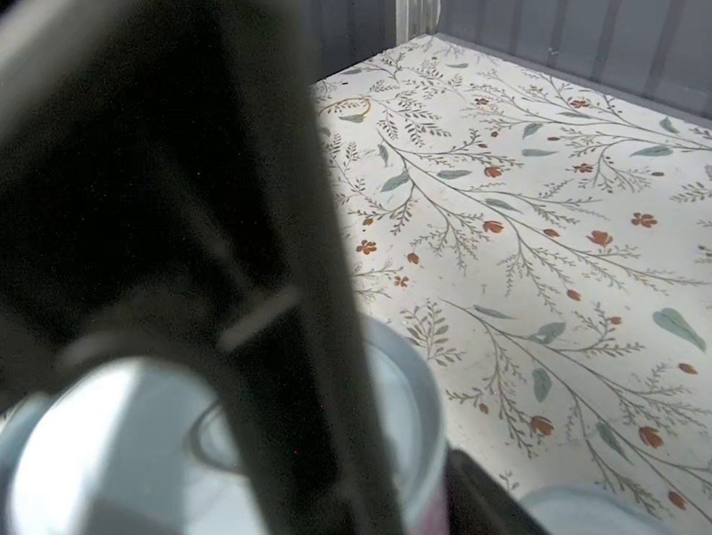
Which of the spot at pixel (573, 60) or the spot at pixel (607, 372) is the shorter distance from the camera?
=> The spot at pixel (607, 372)
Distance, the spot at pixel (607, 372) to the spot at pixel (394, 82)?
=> 40.6 centimetres
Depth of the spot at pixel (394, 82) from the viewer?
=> 63.6 centimetres
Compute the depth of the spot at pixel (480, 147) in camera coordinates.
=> 53.0 centimetres
